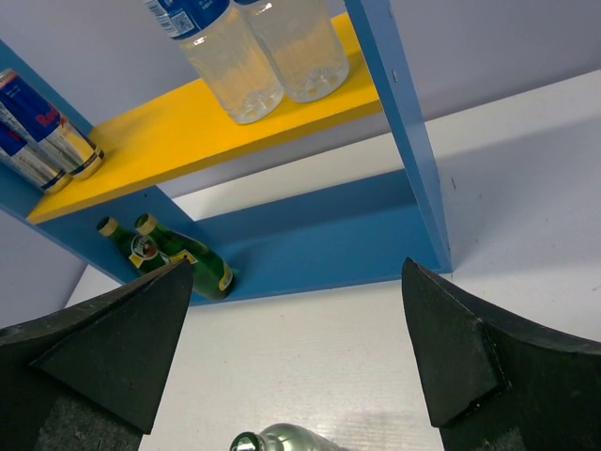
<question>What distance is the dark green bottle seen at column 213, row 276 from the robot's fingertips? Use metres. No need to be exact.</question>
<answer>0.45 metres.</answer>
